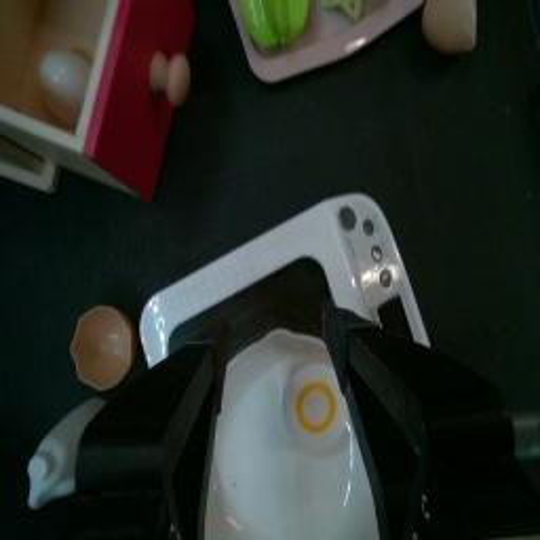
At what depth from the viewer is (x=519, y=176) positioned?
0.249 metres

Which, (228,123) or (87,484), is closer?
(87,484)

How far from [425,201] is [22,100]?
1.033 feet

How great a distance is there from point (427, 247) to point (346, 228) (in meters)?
0.071

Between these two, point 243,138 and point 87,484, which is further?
point 243,138

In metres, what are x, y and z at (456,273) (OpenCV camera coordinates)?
(0.140, 0.000, 0.248)

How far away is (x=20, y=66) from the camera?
0.821 ft

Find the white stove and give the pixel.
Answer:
(285,340)

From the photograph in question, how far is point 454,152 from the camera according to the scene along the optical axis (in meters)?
0.250

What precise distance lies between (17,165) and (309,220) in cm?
21.2

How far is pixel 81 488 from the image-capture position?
69 mm

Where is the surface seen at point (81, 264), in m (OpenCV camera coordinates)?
(-0.146, -0.004, 0.252)

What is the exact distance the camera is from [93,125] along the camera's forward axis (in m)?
0.169

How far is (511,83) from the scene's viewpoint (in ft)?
0.821

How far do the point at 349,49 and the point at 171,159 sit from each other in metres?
0.149

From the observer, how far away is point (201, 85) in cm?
25.4

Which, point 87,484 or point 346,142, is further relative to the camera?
point 346,142

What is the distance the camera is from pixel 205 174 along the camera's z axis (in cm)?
25.3
